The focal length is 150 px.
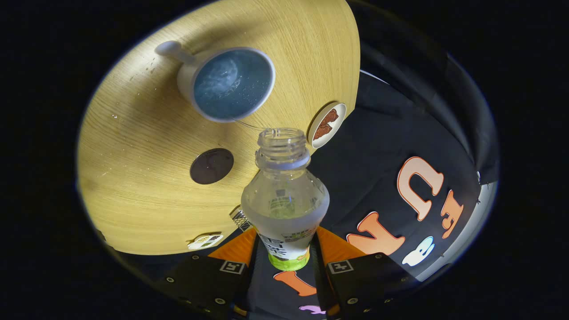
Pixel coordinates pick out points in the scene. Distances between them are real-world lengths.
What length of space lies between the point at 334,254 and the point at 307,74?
36.8cm

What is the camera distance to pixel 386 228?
1.515ft

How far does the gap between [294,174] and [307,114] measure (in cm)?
37.6

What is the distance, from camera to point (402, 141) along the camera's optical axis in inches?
22.75

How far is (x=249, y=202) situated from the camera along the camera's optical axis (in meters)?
0.089

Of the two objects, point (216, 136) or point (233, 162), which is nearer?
point (216, 136)

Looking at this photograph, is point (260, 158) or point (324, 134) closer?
point (260, 158)

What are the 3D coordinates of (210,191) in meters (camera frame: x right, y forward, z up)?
(-0.216, 0.356, -0.082)

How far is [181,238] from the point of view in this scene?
388mm

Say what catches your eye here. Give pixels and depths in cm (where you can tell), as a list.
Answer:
- white disc (327, 125): 49.5 cm
- round wooden table (146, 146)

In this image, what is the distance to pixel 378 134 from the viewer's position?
625 mm

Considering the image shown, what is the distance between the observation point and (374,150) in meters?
0.602

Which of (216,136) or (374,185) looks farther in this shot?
(374,185)

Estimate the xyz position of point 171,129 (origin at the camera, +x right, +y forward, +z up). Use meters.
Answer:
(-0.180, 0.164, 0.065)

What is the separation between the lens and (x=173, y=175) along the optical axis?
0.222 m

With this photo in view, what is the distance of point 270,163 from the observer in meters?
0.079

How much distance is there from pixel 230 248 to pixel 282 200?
69mm

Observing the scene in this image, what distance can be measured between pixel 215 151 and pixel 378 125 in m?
0.758
